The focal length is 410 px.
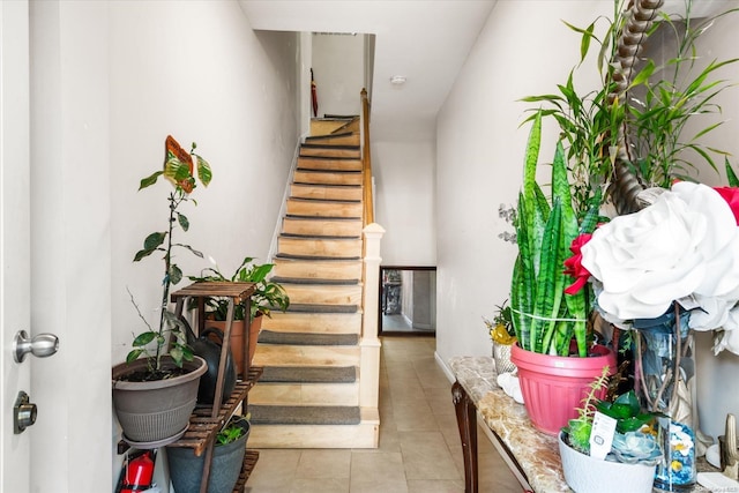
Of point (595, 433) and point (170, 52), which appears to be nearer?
point (595, 433)

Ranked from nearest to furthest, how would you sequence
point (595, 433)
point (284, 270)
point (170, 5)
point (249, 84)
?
point (595, 433) < point (170, 5) < point (249, 84) < point (284, 270)

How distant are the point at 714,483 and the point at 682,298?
1.11ft

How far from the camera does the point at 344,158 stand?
5.27 meters

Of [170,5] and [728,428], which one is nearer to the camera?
[728,428]

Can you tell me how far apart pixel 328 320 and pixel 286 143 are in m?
2.25

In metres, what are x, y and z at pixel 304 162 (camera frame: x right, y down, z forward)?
(-0.80, -1.03, 5.07)

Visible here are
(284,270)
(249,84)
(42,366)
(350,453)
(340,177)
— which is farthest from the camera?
(340,177)

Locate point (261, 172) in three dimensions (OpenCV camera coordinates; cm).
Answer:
(-87, -60, 335)

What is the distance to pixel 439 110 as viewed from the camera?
14.4 ft

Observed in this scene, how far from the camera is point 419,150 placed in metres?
5.57

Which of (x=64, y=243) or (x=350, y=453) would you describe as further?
(x=350, y=453)

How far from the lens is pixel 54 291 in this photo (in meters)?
0.95

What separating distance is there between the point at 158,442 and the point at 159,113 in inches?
46.9

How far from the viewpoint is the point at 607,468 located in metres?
0.70

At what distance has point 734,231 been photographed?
2.12ft

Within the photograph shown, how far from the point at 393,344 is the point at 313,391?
2769 mm

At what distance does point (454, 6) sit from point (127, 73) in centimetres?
198

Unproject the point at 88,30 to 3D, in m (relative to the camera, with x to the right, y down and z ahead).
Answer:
(-0.73, -0.56, 1.07)

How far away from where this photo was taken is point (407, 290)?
6.09 meters

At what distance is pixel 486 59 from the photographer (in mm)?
2705

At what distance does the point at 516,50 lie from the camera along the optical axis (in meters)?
2.17

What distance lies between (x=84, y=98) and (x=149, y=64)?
23.0 inches
